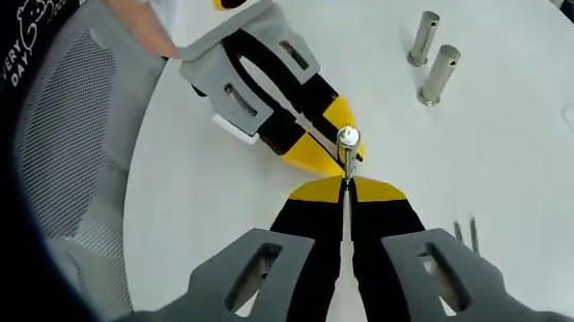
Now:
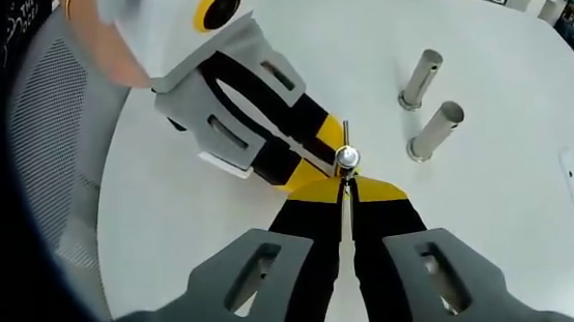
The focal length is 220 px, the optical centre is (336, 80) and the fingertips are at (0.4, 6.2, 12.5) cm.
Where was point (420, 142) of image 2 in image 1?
[428, 87]
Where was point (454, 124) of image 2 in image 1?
[452, 61]
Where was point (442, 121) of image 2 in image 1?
[443, 61]
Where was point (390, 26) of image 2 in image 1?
[395, 3]
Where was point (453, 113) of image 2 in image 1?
[450, 51]
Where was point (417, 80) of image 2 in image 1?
[420, 39]
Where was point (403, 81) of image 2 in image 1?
[409, 43]
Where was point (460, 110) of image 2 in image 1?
[456, 49]
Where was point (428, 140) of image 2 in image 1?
[435, 84]
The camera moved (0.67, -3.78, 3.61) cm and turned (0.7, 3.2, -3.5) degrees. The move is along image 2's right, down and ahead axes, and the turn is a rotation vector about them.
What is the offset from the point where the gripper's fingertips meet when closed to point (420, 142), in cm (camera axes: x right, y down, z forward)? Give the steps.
Match in image 1: (428, 87)
Lens distortion: too large to triangulate
Estimated depth ≈ 16.8 cm
Right of the camera ≈ 6.9 cm
Down from the camera ≈ 5.2 cm
Offset = (right, down, depth) − fingertips = (6.9, 5.2, 16.8) − (0.4, 6.2, 12.5) = (6.5, -1.0, 4.3) cm
Would closing now pinch that exact spot? no
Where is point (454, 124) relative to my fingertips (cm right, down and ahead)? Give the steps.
Match in image 1: (452, 61)
Lens distortion: too large to triangulate
Estimated depth ≈ 13.4 cm
Right of the camera ≈ 8.1 cm
Down from the camera ≈ 3.1 cm
Offset = (right, down, depth) − fingertips = (8.1, 3.1, 13.4) − (0.4, 6.2, 12.5) = (7.7, -3.1, 0.9) cm
Would closing now pinch that exact spot? no
